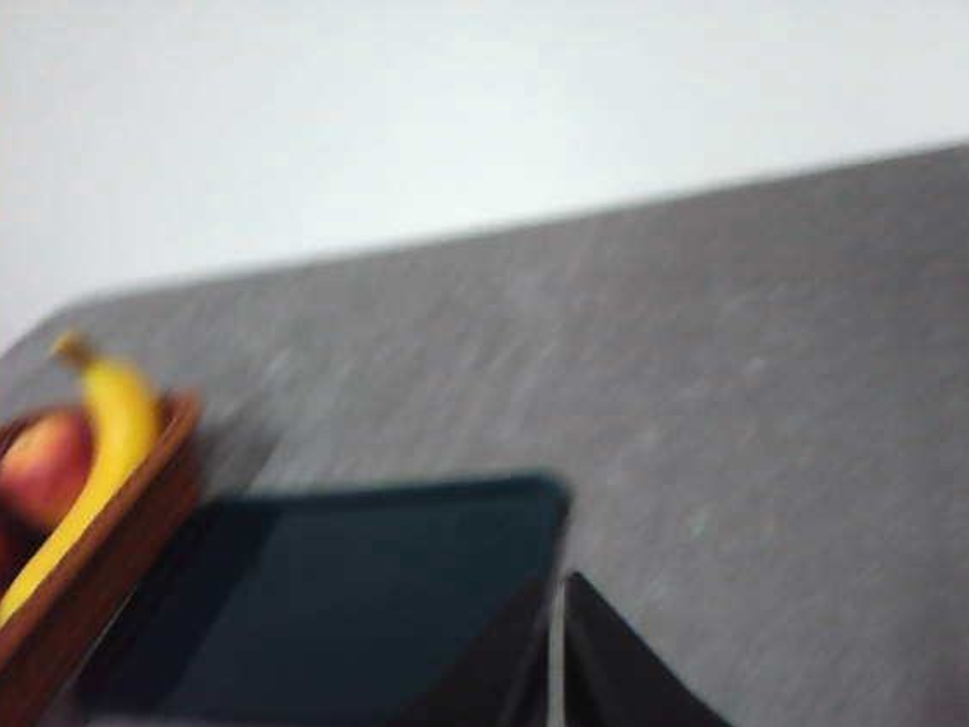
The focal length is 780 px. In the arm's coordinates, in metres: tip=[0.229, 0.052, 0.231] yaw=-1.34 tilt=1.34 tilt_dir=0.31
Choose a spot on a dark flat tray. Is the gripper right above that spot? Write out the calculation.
Dark flat tray: at (331, 606)
Going straight down, the gripper lands: below the picture
Error right in the picture ≈ -0.193 m
Error up in the picture ≈ 0.208 m
Picture right, in the arm's axes = (cos(yaw), sin(yaw)) = (cos(-1.34), sin(-1.34)) = (0.229, -0.973)
Picture up, in the arm's axes = (-sin(yaw), cos(yaw)) = (0.973, 0.229)
Move = error right × picture right + error up × picture up = -0.193 × (0.229, -0.973) + 0.208 × (0.973, 0.229) = (0.158, 0.235) m
Goal = tip + move = (0.229, 0.052) + (0.158, 0.235) = (0.387, 0.287) m
Distance to move = √(0.158² + 0.235²) = 0.283 m
Lined up (within 0.02 m)? 0.283 ≥ 0.02, so no
